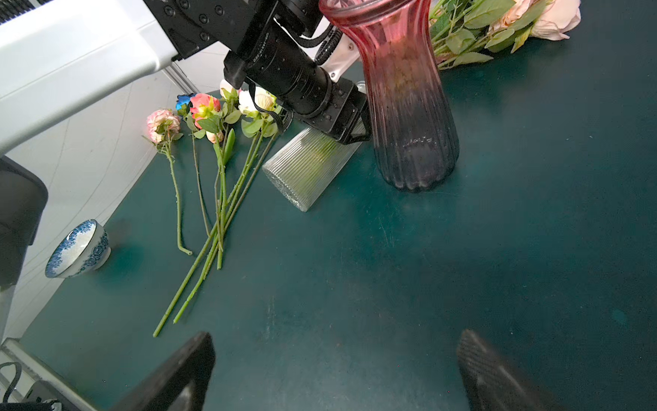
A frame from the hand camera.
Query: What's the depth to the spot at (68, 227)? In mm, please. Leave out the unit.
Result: 616
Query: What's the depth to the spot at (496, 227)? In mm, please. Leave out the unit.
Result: 269
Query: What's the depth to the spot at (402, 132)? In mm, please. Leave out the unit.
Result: 265
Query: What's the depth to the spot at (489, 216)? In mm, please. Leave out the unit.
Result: 278
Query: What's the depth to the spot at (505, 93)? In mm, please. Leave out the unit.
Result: 359
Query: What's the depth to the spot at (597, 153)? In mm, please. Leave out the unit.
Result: 267
